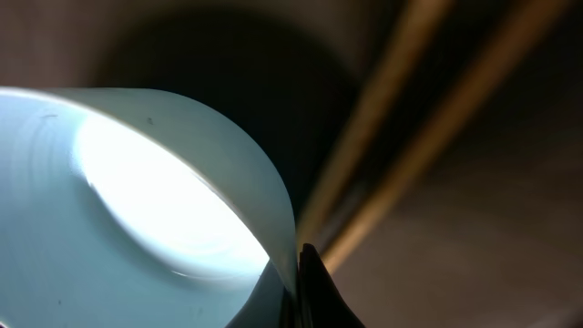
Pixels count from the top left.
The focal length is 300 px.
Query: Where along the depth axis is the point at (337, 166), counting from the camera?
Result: 4.3 in
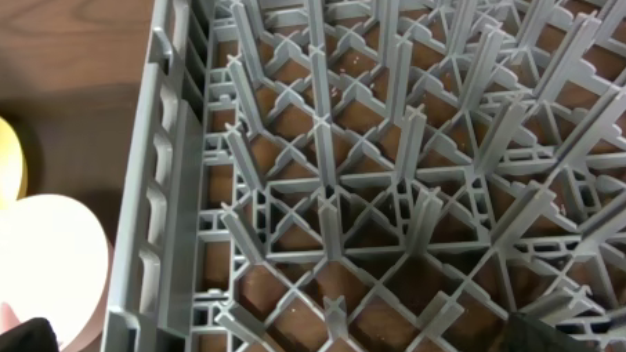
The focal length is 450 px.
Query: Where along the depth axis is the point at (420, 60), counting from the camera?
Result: 15.1 in
